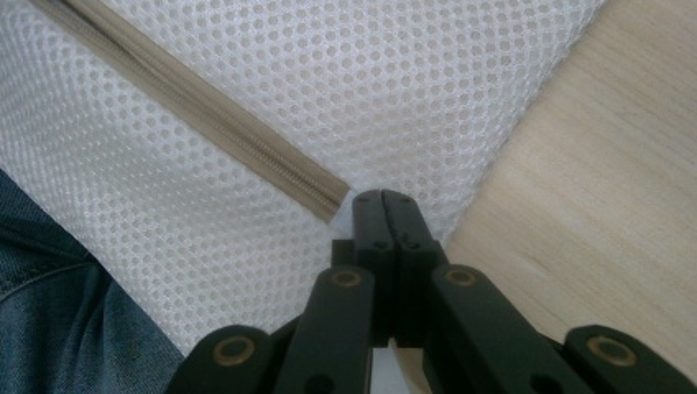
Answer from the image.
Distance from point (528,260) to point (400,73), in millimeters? 69
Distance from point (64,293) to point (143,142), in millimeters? 157
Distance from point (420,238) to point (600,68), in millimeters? 85
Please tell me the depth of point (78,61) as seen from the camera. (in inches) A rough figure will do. 5
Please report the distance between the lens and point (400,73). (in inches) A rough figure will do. 4
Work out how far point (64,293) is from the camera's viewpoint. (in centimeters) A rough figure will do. 21
